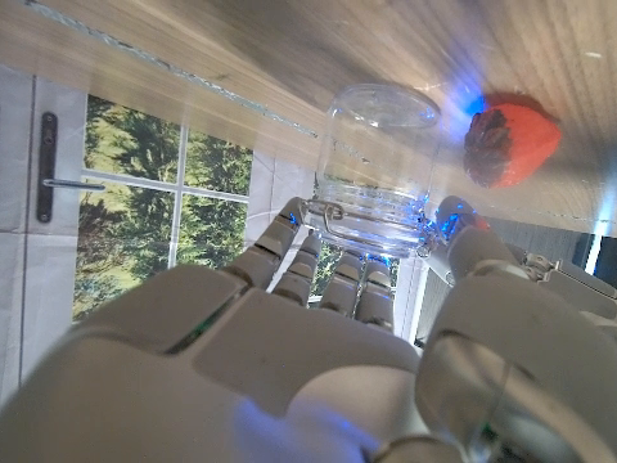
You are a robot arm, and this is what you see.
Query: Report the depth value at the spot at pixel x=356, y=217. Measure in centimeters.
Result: Approx. 12.9 centimeters
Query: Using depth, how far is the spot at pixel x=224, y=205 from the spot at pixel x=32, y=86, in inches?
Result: Approx. 10.2 inches
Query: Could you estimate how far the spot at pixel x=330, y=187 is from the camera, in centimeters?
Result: Approx. 13.6 centimeters
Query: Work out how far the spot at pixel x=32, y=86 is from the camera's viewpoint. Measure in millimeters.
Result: Approx. 405 millimeters
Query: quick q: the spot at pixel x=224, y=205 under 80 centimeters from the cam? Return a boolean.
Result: True
